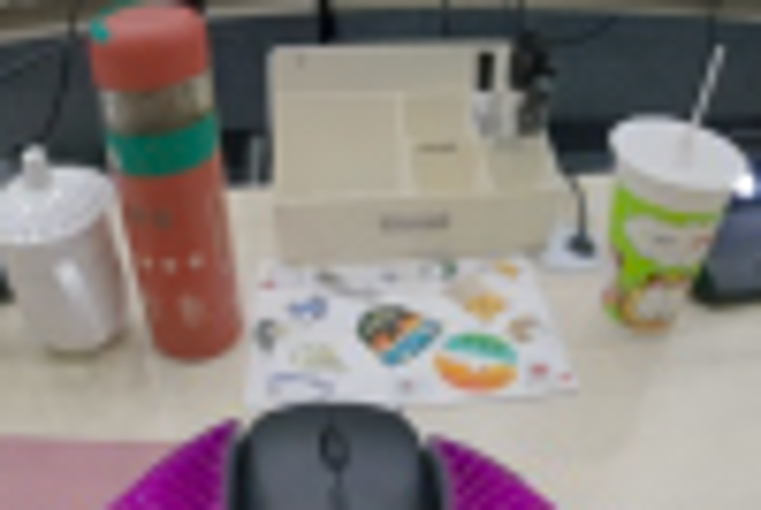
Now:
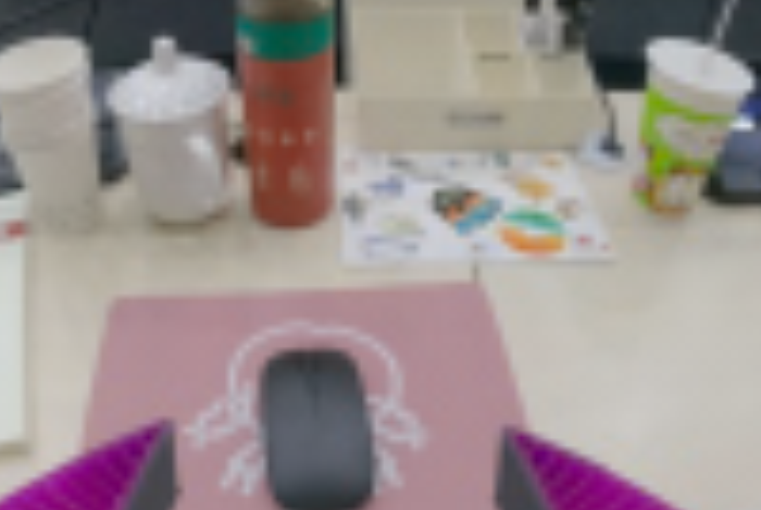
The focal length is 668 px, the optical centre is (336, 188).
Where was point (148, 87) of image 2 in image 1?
[20, 203]
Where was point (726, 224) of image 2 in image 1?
[717, 333]
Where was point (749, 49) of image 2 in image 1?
[747, 106]
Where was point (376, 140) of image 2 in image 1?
[300, 252]
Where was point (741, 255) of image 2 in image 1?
[734, 371]
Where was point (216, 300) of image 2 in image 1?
[97, 447]
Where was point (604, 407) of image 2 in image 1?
out of view
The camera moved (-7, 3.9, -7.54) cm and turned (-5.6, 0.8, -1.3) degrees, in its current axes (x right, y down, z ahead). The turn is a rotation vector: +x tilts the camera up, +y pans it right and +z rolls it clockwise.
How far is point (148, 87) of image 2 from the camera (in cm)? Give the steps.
In image 1: (20, 203)
Lens distortion: too large to triangulate
Depth ≈ 45.3 cm
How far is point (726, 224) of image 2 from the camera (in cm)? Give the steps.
In image 1: (717, 333)
Lens distortion: too large to triangulate
Depth ≈ 51.3 cm
